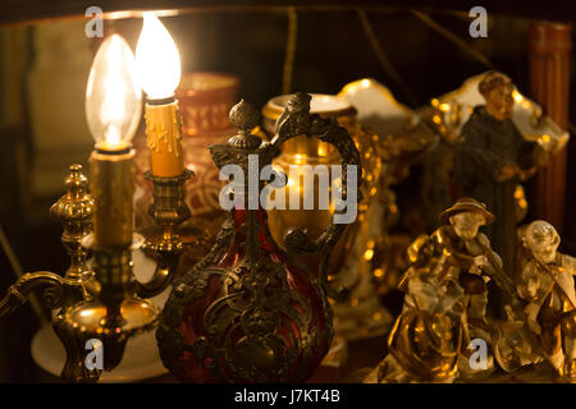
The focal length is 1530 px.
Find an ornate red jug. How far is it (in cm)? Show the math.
Location: (256, 275)
Endpoints: (228, 380), (305, 93)
Size in pixels = √((305 - 228)² + (380 - 93)²) = 297 px
Real size ≈ 24.1 cm
Distance = focal length · real size / size in pixels = 1530 · 24.1 / 297 = 124.2 cm
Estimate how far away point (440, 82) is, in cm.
175.2
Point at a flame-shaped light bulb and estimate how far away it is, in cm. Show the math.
Location: (113, 96)
Endpoints: (113, 150), (114, 35)
Size in pixels = √((114 - 113)² + (150 - 35)²) = 115 px
Real size ≈ 8.1 cm
Distance = focal length · real size / size in pixels = 1530 · 8.1 / 115 = 107.8 cm
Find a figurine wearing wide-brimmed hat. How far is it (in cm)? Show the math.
Location: (444, 300)
Endpoints: (419, 380), (475, 200)
Size in pixels = √((475 - 419)² + (380 - 200)²) = 189 px
Real size ≈ 15.5 cm
Distance = focal length · real size / size in pixels = 1530 · 15.5 / 189 = 125.5 cm
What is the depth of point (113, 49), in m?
1.095
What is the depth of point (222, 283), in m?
1.243
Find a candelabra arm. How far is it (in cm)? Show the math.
Location: (169, 238)
Endpoints: (156, 294), (173, 178)
Size in pixels = √((173 - 156)² + (294 - 178)²) = 117 px
Real size ≈ 9.2 cm
Distance = focal length · real size / size in pixels = 1530 · 9.2 / 117 = 120.3 cm
